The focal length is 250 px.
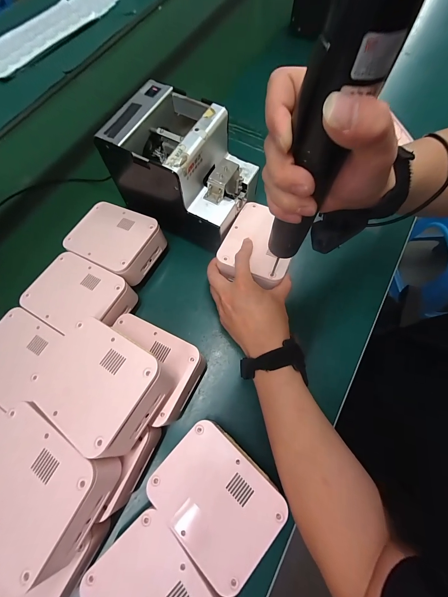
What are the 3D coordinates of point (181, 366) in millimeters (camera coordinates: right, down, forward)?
(-50, 81, 300)

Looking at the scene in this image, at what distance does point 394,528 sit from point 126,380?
33.4 cm

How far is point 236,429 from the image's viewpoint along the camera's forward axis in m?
0.320

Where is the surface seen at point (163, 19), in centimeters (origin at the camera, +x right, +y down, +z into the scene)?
(-18.3, -83.9, 76.4)

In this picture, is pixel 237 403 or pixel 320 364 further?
pixel 320 364

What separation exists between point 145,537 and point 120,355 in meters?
0.183

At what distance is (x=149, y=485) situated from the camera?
27.1 centimetres

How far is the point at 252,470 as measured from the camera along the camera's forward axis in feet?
0.881

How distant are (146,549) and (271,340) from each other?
241mm

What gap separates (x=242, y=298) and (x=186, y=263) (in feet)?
0.508

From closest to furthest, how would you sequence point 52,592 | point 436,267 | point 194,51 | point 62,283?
point 52,592 → point 62,283 → point 194,51 → point 436,267

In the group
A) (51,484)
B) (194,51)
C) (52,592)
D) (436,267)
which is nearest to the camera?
(51,484)

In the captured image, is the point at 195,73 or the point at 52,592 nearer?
the point at 52,592

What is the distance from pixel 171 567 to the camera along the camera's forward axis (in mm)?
245

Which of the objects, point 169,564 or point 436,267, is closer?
point 169,564

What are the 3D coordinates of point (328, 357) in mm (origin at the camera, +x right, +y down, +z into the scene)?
(156, 88, 380)

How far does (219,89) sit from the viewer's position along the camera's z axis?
0.667 meters

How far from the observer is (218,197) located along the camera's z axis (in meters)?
0.359

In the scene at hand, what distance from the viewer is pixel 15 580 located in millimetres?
195

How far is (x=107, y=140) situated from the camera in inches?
12.12

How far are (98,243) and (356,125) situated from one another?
1.135 feet

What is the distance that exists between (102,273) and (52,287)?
7.1 centimetres

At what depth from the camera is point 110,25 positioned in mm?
712
